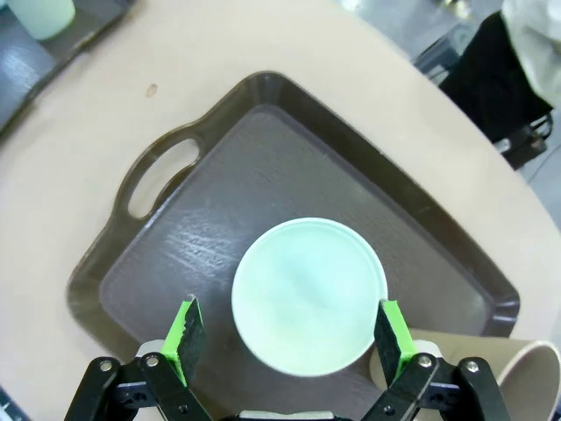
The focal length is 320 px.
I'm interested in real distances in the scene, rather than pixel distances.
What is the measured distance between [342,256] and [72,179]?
25.2 centimetres

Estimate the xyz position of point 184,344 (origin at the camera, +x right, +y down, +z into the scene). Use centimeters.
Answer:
(-3.7, 4.7, 10.8)

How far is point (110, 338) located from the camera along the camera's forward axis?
22.4 cm

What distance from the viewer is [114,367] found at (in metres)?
0.084

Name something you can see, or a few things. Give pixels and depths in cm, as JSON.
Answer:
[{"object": "mint green bowl", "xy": [308, 294], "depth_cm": 22.4}, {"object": "tan-brown cup", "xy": [516, 373], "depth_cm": 16.4}]

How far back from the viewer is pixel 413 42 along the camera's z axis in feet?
4.459

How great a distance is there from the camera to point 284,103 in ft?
0.951

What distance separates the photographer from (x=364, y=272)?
8.83 inches

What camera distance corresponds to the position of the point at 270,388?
25.3 centimetres

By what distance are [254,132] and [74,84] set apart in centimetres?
20.7

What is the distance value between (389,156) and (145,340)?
28.8 cm

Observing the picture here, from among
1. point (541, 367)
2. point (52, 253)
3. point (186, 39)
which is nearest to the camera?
point (541, 367)

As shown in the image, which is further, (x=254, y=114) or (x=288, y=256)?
(x=254, y=114)

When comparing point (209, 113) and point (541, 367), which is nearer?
point (541, 367)

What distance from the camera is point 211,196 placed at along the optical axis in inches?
10.66

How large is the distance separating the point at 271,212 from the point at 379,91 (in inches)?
7.10

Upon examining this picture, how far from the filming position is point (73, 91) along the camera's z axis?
26.4 cm

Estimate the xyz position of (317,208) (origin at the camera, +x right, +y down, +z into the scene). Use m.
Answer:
(0.029, -0.009, 0.285)
